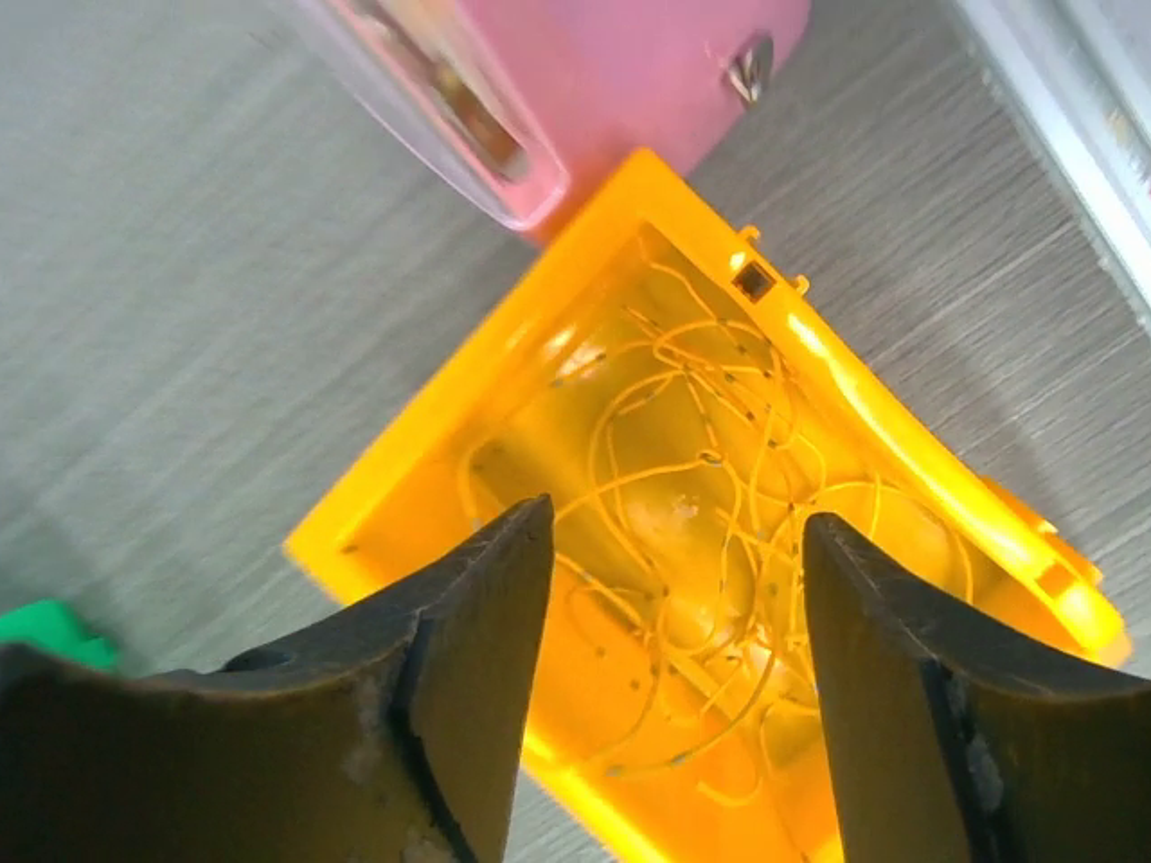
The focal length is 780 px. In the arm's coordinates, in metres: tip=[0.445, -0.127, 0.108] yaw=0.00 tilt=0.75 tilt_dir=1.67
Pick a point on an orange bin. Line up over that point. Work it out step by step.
Orange bin: pixel (655, 394)
Spot straight below the gripper: (708, 449)
Error right in the picture ~ -0.016 m
Error up in the picture ~ 0.017 m
Picture right, in the arm's axes = (cos(yaw), sin(yaw)) = (cos(0.00), sin(0.00)) = (1.000, 0.000)
Picture up, in the arm's axes = (-sin(yaw), cos(yaw)) = (0.000, 1.000)
Move = error right * picture right + error up * picture up = -0.016 * (1.000, 0.000) + 0.017 * (0.000, 1.000) = (-0.016, 0.017) m
New position = tip + move = (0.445, -0.127) + (-0.016, 0.017) = (0.429, -0.110) m
Length of the move = sqrt((-0.016)**2 + 0.017**2) = 0.023 m
Lined up before the move (within 0.02 m)? 0.023 >= 0.02, so no
